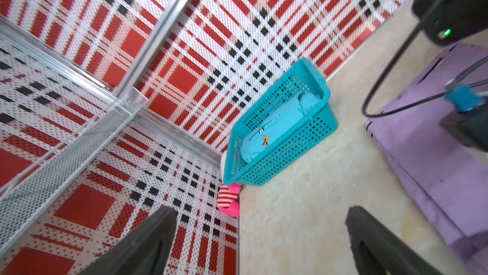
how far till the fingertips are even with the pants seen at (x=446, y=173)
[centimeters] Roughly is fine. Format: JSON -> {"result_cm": 12}
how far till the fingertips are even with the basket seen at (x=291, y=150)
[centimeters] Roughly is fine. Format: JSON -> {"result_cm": 30}
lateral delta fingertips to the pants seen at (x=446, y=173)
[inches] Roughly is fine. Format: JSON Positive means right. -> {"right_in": 10}
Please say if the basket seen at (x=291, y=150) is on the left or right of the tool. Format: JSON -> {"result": "right"}
